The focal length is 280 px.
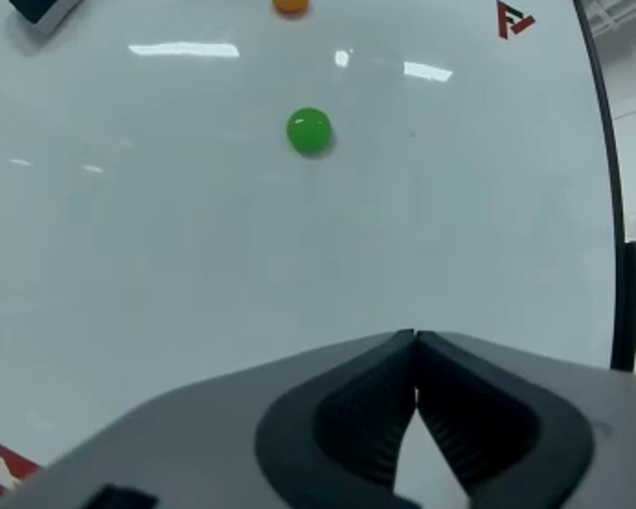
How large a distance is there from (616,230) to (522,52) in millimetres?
238

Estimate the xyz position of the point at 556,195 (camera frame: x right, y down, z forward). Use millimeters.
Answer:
(222, -48, 194)

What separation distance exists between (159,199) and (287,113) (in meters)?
0.108

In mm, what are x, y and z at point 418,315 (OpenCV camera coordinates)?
(72, 47, 200)

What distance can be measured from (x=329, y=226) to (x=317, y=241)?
0.044 ft

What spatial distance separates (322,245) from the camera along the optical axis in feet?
0.642

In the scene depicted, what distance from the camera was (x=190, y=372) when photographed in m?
0.202

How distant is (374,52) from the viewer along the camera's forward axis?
185 millimetres

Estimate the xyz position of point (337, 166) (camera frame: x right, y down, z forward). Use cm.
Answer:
(1.2, -6.2, 19.2)

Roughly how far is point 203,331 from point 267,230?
0.083 m

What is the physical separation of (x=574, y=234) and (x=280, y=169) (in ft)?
0.915

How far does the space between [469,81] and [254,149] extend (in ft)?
0.626

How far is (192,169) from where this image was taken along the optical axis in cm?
19.2

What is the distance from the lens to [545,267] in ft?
0.652

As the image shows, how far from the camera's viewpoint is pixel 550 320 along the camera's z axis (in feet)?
0.665

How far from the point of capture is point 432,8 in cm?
18.0

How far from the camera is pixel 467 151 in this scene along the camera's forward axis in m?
0.191

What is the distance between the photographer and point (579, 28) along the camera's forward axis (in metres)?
0.178
